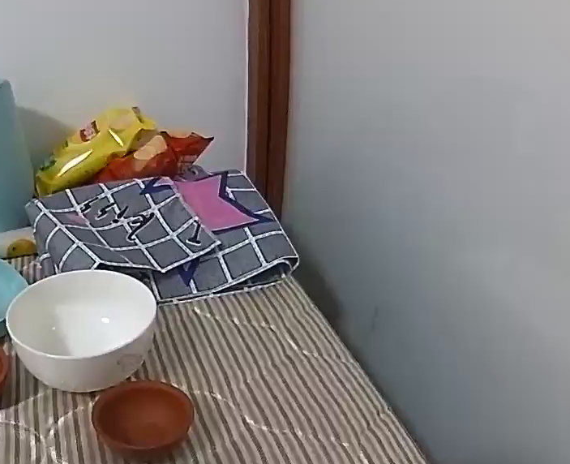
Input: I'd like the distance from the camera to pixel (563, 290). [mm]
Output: Approx. 364 millimeters.
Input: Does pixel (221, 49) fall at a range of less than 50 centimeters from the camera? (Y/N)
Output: N.
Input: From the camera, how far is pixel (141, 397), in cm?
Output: Approx. 34.2 centimeters.
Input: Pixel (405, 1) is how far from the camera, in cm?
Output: Approx. 49.1 centimeters.
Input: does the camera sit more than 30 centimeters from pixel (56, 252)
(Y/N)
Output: Y.
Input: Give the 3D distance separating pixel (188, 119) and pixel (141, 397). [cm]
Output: Approx. 53.5 centimeters.
